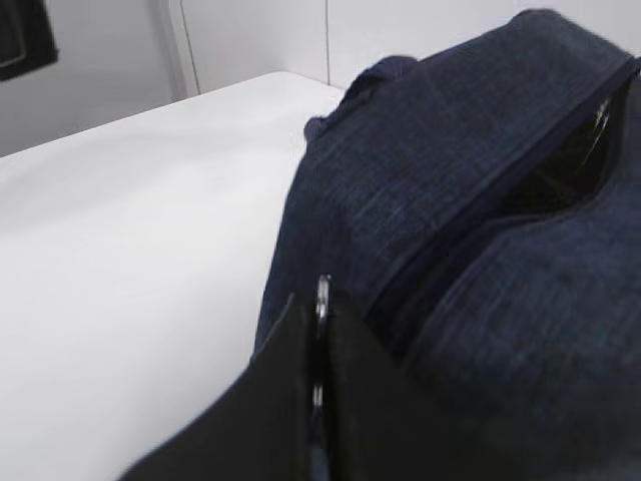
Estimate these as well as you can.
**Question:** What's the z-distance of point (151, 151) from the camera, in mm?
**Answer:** Approximately 589 millimetres.

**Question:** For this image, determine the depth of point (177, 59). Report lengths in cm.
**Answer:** Approximately 100.0 centimetres.

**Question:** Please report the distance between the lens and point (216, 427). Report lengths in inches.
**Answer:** Approximately 2.6 inches.

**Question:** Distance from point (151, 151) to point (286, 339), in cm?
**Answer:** Approximately 54.4 centimetres.

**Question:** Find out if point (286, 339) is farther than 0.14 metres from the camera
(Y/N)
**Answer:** N.

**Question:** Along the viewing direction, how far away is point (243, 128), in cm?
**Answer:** Approximately 62.2 centimetres.

